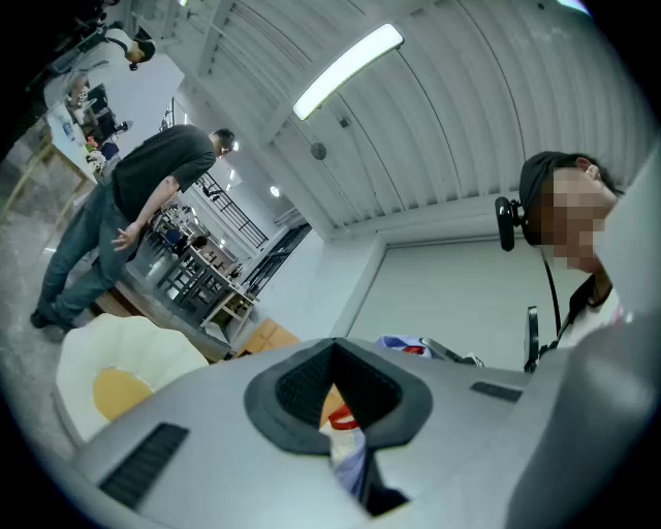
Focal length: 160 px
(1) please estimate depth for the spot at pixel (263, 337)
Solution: 66.5 inches
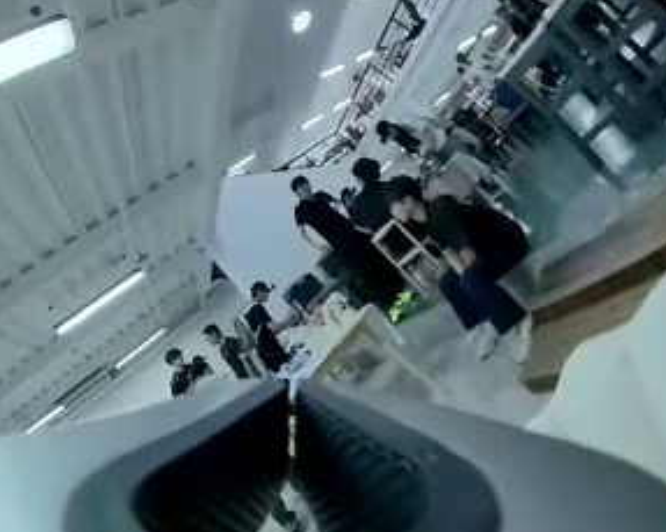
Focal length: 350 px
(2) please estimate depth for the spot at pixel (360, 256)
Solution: 121.9 inches
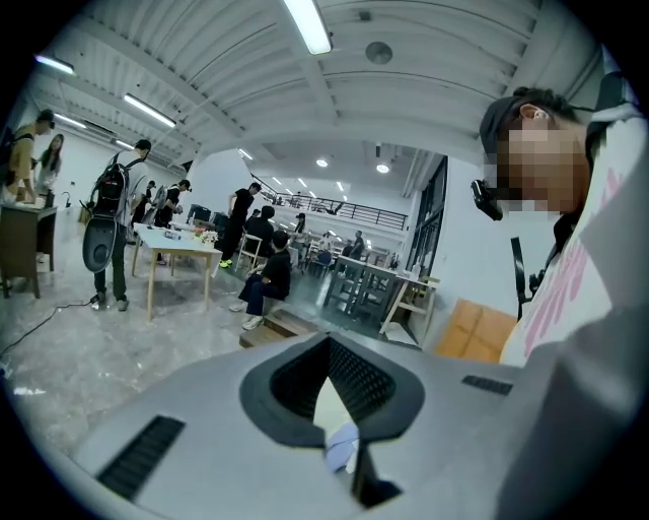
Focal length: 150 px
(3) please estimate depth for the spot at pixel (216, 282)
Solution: 86.5 inches
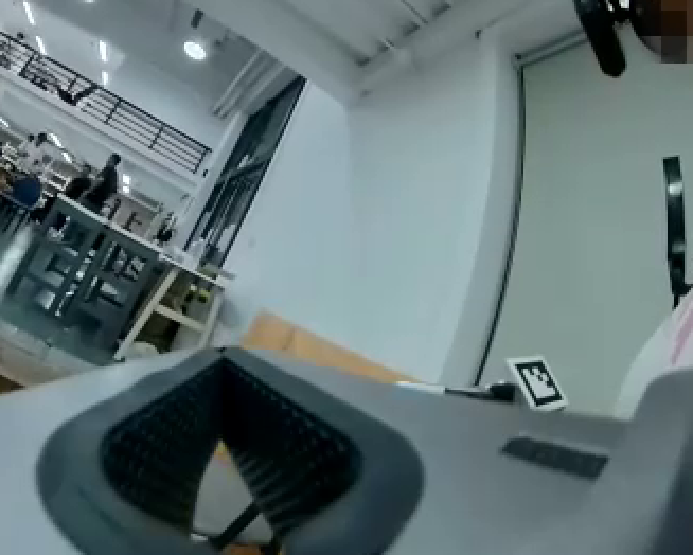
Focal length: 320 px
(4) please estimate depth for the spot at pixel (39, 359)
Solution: 43.9 inches
